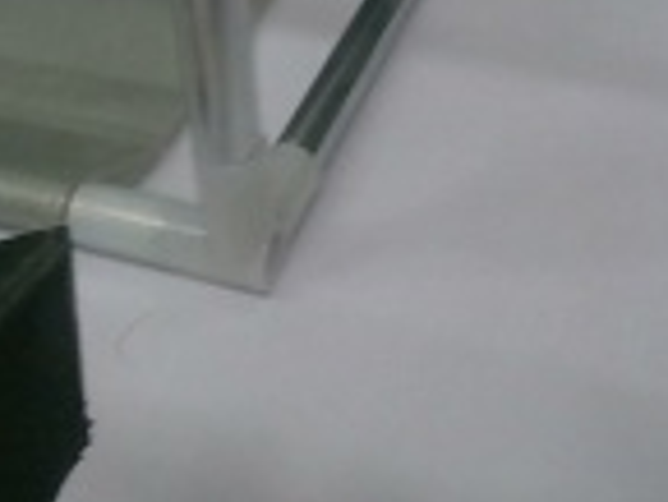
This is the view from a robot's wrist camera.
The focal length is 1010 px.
Between point (357, 20) and point (545, 191), which is further from where the shot was taken? point (357, 20)
Between point (615, 439) and point (11, 181), which is further from where the shot was taken? point (11, 181)
Between point (605, 131) and point (246, 186), which is further from where the shot was taken? point (605, 131)
In the actual world, point (357, 20) is how far from point (615, 439)? In centimetres, please. A rough figure will do. Digits only. 11
Is point (536, 255) out past 23 cm from the camera? Yes or no? no
For the log: distance between point (605, 131) and point (11, 181)? In centimetres, please. A rough figure will do. Digits only. 11
